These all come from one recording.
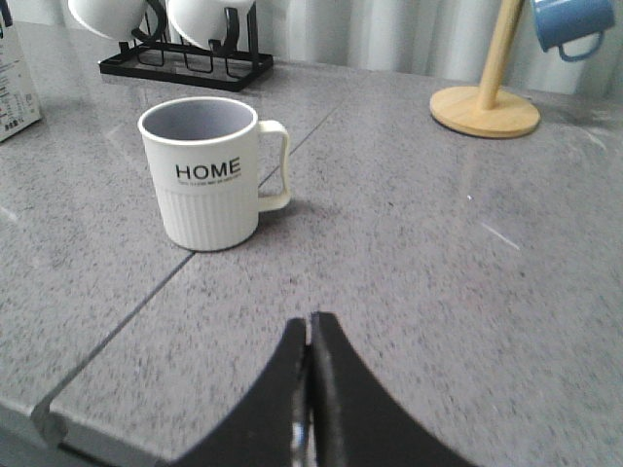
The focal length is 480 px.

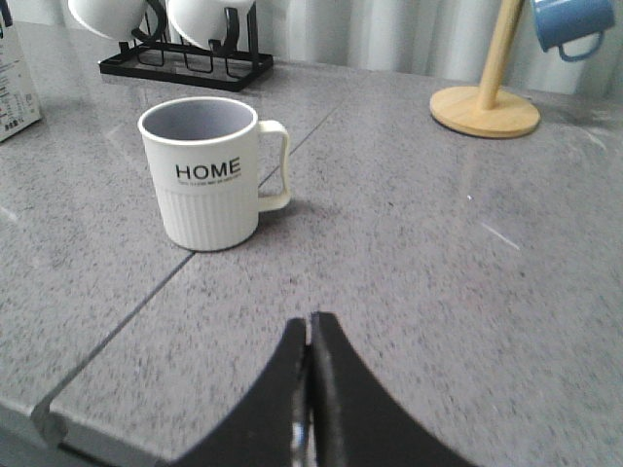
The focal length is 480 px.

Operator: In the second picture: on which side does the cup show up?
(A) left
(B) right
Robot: A
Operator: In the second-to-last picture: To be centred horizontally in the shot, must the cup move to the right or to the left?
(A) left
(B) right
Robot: B
